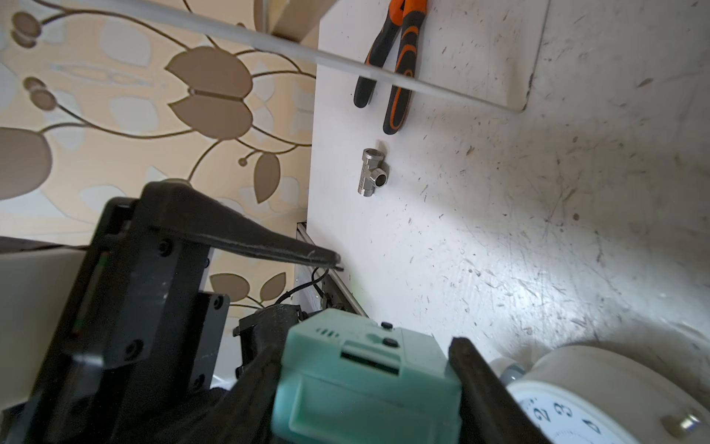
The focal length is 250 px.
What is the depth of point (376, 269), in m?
0.316
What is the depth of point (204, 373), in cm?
13.9
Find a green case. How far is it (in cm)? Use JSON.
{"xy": [361, 390], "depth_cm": 6.9}
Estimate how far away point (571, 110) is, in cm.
14.1
